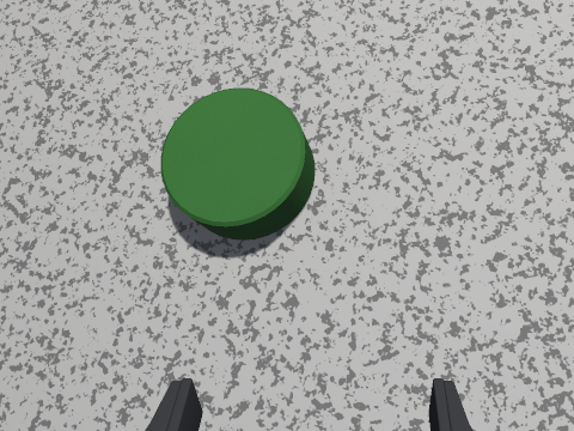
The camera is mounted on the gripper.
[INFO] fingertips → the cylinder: 3.1 inches.
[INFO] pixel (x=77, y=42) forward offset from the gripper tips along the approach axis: 5.5 inches.
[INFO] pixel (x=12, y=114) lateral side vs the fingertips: Left.
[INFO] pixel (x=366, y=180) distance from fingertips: 3.3 inches.
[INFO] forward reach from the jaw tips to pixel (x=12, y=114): 4.6 inches.
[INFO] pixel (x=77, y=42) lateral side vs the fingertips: Left.
